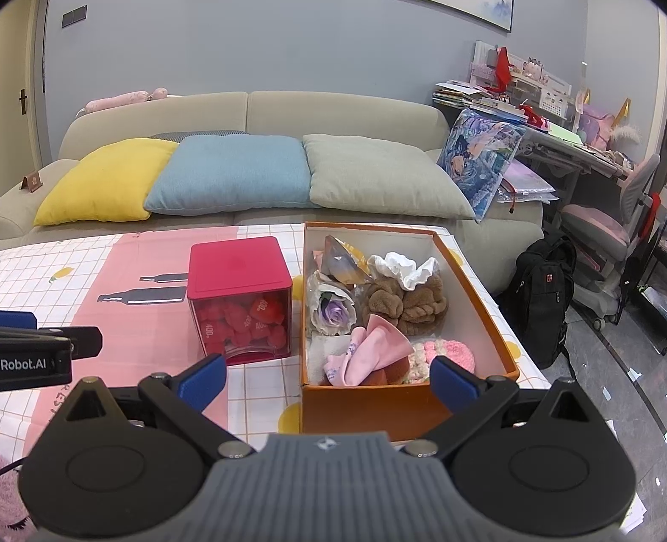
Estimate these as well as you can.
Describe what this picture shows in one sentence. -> A robot gripper faces a table holding an open box of hair accessories and other small items beside a red-lidded container, with a sofa with cushions and a cluttered desk behind.
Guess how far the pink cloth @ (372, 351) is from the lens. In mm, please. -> 318 millimetres
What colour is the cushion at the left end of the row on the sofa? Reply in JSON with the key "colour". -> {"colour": "yellow"}
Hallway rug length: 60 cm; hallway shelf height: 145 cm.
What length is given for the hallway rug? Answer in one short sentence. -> The hallway rug is 60 cm long.
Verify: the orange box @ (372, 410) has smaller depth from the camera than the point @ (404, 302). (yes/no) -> yes
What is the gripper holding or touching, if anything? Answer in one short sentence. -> The gripper isn't holding anything.
